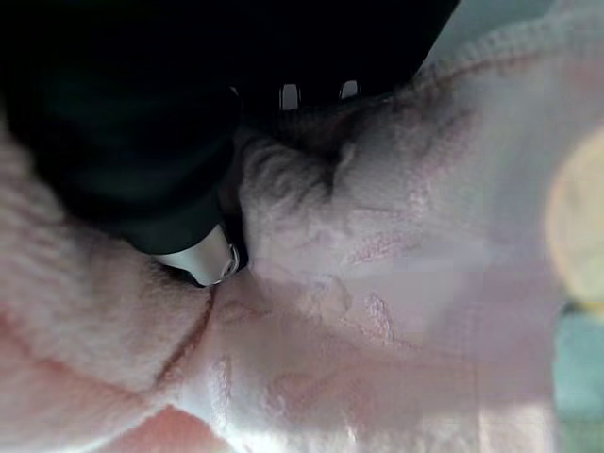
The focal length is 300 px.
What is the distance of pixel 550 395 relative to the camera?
82 millimetres

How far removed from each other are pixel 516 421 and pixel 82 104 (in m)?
0.14

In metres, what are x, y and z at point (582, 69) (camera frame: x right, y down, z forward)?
(0.069, -0.040, 0.067)

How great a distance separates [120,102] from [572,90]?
0.377 feet

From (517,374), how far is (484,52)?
0.292 ft

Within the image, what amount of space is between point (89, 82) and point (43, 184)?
34 mm

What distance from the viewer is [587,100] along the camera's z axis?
0.07m

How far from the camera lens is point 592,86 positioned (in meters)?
0.07

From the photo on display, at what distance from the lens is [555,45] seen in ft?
0.22

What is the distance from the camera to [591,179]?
82 mm

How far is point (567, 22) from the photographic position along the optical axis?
0.211 ft

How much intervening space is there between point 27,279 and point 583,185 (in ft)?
0.54

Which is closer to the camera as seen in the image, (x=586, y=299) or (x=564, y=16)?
(x=564, y=16)

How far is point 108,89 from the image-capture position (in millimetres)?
80

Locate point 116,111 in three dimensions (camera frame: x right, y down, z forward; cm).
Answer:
(-4.8, -3.6, 8.4)

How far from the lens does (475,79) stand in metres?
0.07

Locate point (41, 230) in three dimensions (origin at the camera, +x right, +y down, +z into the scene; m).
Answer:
(-0.072, -0.003, 0.087)

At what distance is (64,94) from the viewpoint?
0.07 metres

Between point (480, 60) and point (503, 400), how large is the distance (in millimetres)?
92
